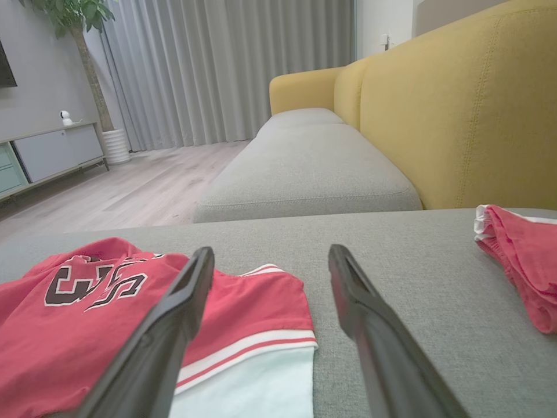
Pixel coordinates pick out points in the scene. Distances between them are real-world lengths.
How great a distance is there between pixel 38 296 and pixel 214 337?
8.38 inches

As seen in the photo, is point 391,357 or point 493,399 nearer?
point 391,357

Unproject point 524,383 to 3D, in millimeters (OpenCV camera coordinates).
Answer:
(163, 115, 179)

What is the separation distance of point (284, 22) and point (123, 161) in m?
2.415

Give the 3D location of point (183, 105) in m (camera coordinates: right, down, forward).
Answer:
(-1.235, -1.333, 3.739)

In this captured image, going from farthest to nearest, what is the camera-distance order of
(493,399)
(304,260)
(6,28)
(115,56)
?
(115,56) > (6,28) > (304,260) > (493,399)

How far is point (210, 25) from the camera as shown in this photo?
11.104 ft

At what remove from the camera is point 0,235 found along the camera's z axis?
158.4 centimetres

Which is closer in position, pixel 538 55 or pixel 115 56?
pixel 538 55

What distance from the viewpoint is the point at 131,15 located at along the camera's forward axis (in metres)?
3.378

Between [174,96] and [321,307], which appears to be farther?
[174,96]

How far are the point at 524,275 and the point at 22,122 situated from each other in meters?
3.360

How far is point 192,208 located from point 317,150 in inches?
36.88

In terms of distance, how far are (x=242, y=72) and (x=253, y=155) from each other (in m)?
2.975

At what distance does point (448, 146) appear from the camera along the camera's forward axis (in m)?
0.596

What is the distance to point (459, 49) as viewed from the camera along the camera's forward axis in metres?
0.567

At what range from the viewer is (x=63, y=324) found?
233 mm

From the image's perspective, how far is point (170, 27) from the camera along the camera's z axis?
3.409m

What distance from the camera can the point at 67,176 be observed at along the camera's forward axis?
2.930 meters

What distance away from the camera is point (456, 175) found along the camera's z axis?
1.936 ft

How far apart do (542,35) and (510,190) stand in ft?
0.847

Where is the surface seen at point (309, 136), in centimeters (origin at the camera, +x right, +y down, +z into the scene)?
(12.8, -30.4, 123.2)

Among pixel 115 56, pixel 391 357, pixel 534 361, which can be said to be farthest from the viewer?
pixel 115 56
